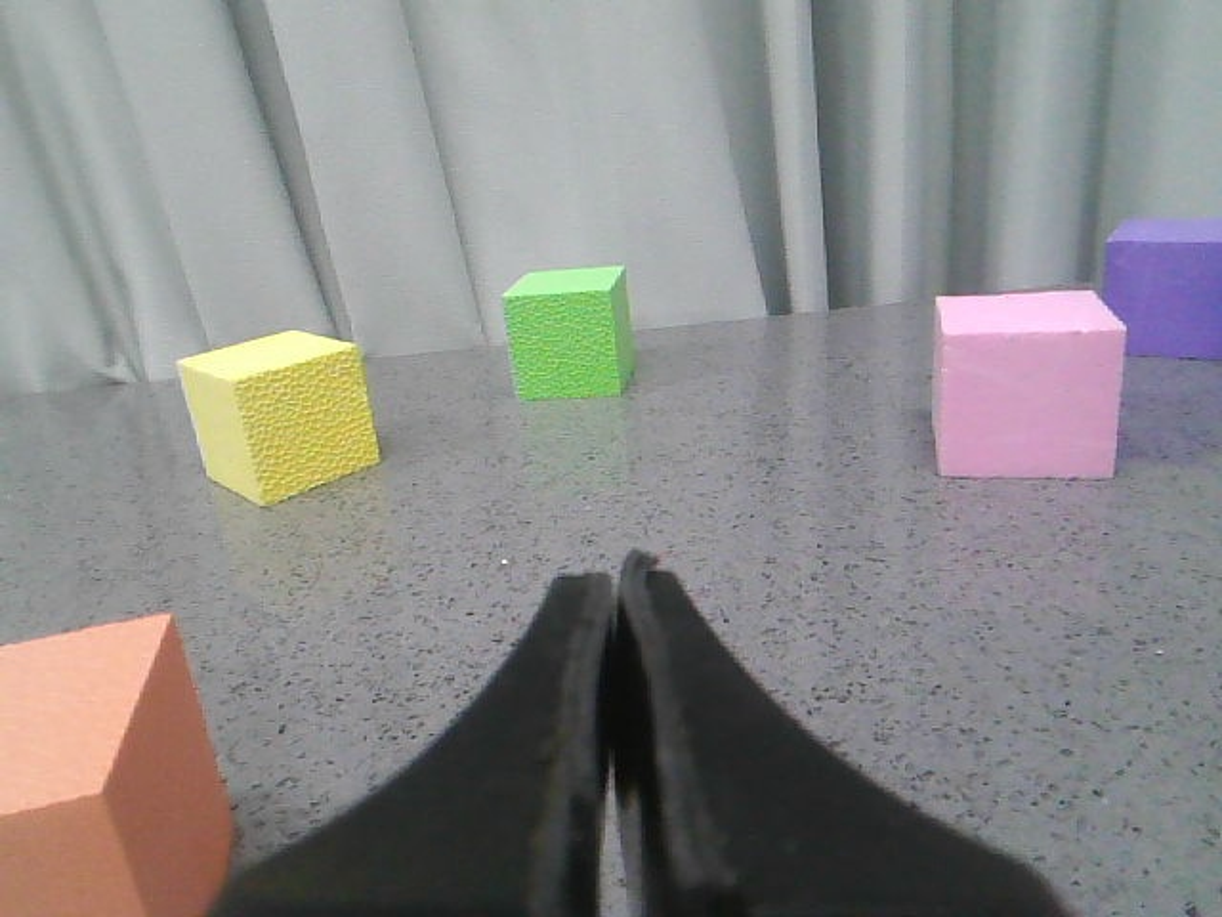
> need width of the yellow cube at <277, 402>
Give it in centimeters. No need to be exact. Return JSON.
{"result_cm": 8}
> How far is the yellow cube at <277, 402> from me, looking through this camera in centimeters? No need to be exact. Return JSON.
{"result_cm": 41}
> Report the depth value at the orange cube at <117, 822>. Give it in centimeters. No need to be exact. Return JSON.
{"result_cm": 16}
